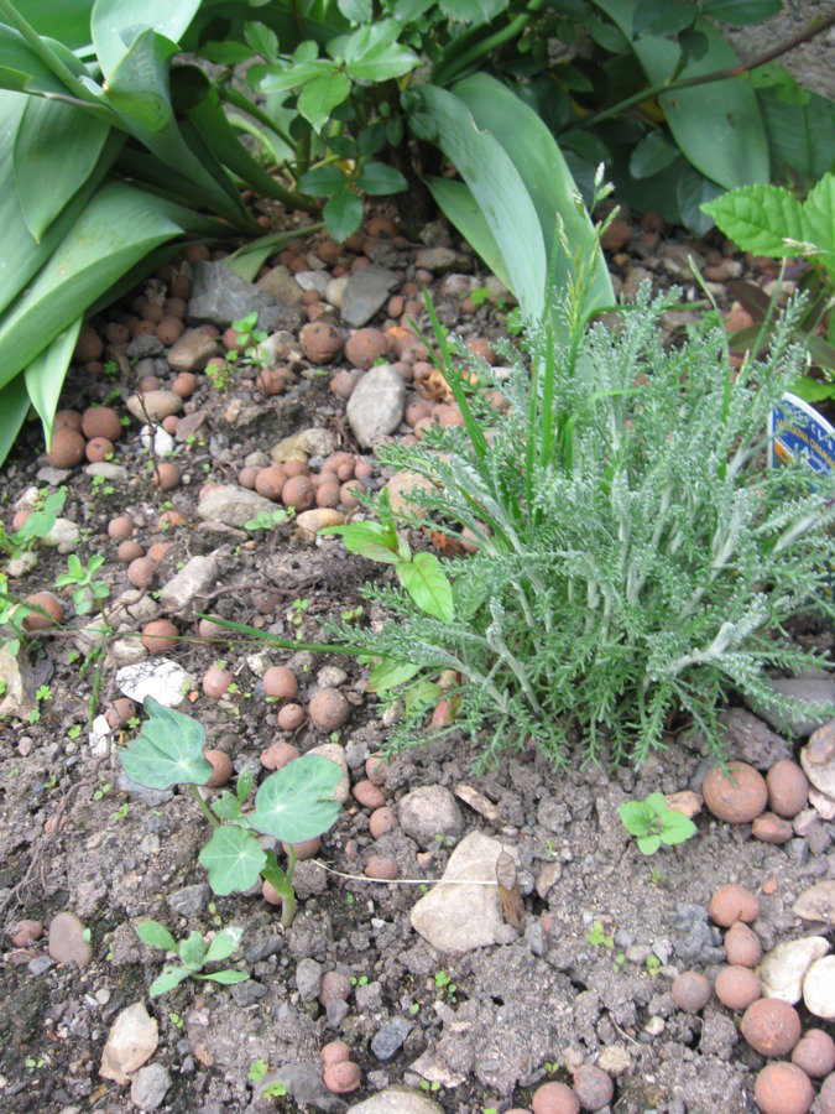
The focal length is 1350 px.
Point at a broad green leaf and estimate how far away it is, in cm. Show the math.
Pixel: (536, 181)
Edges: (479, 74), (605, 305)
Size in the image = sqrt((605 - 479)^2 + (305 - 74)^2) = 263 px
Real size ≈ 15.5 cm
Distance from the camera = focal length * real size / size in the image = 1350 * 15.5 / 263 = 79.6 cm
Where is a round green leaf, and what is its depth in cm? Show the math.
Pixel: (298, 800)
Edges: (264, 833), (337, 765)
Size in the image = sqrt((337 - 264)^2 + (833 - 765)^2) = 100 px
Real size ≈ 4.2 cm
Distance from the camera = focal length * real size / size in the image = 1350 * 4.2 / 100 = 56.7 cm
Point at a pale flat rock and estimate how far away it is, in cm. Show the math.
Pixel: (464, 901)
Edges: (444, 951), (489, 836)
Size in the image = sqrt((489 - 444)^2 + (951 - 836)^2) = 123 px
Real size ≈ 5.5 cm
Distance from the camera = focal length * real size / size in the image = 1350 * 5.5 / 123 = 60.4 cm
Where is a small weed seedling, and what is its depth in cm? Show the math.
Pixel: (231, 828)
Edges: (140, 734), (293, 843)
Size in the image = sqrt((293 - 140)^2 + (843 - 734)^2) = 188 px
Real size ≈ 8.0 cm
Distance from the camera = focal length * real size / size in the image = 1350 * 8.0 / 188 = 57.4 cm
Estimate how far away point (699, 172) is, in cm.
87.3
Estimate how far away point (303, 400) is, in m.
0.834
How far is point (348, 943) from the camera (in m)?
0.604
